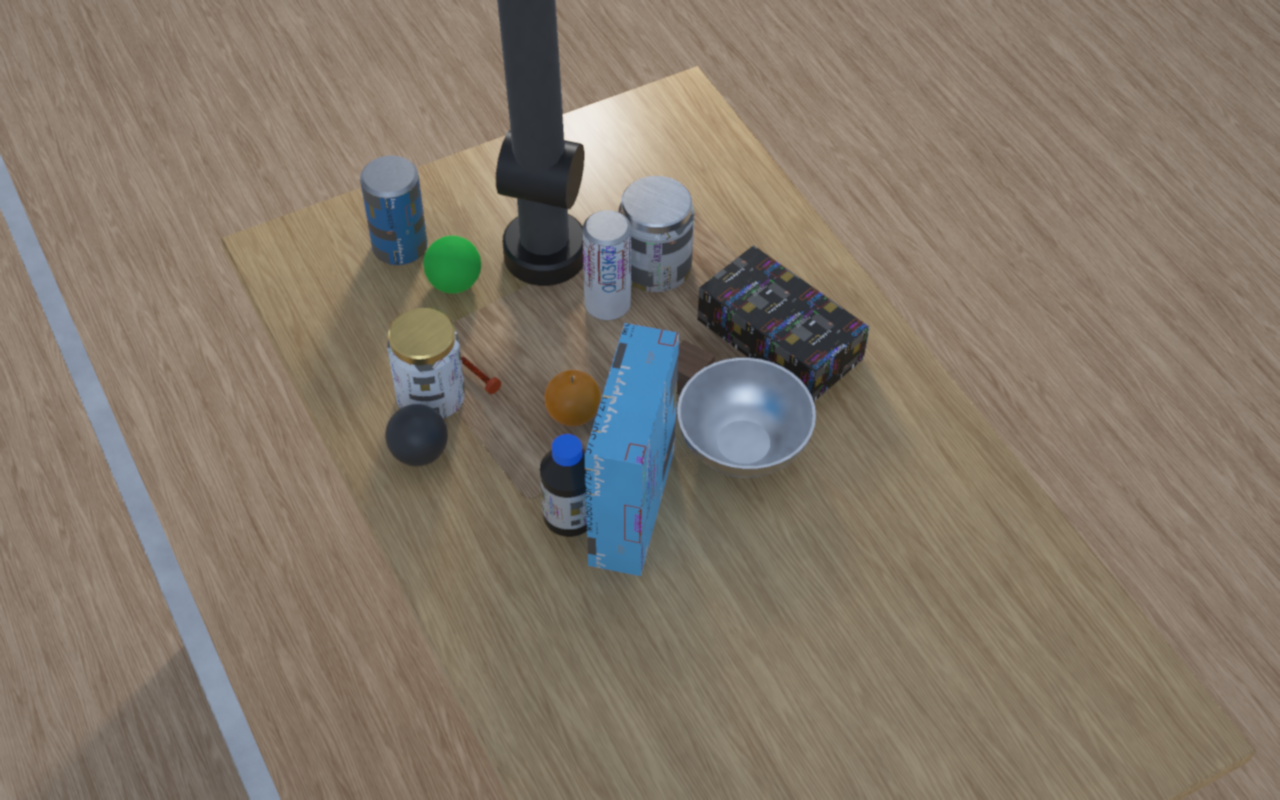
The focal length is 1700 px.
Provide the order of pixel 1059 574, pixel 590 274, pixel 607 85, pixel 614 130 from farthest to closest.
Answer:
1. pixel 607 85
2. pixel 614 130
3. pixel 590 274
4. pixel 1059 574

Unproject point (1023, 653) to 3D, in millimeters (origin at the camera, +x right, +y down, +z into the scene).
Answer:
(382, 253, 1695)

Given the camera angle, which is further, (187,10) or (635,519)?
(187,10)

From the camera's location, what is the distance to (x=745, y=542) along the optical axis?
1771 mm

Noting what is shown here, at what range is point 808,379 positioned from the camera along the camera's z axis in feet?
6.074

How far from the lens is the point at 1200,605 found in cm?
268.1

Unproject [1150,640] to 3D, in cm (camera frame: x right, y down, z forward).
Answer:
(51.2, 24.1, 170.5)

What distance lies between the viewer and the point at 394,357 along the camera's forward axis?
1.792 m

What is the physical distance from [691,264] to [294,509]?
106.6 cm

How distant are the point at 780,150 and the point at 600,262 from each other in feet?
4.891

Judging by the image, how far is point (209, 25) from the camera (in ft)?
11.457

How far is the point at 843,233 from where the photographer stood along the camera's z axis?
3.156m

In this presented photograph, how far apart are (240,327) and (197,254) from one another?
201mm

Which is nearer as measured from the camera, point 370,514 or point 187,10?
point 370,514

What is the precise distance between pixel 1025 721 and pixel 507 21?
852mm

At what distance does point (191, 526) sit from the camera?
2.755 m

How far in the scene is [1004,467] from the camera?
183.1 cm
